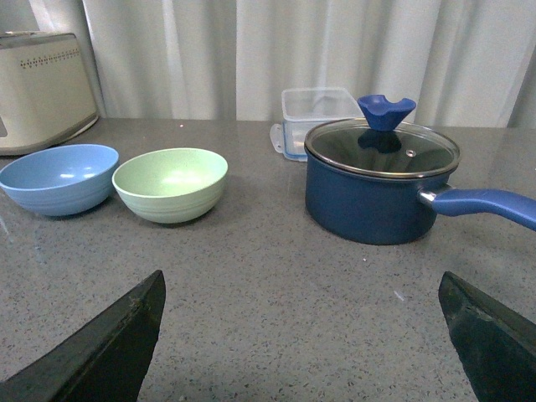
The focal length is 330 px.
my fingertips and the green bowl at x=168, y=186, less than 740mm apart?
=> yes
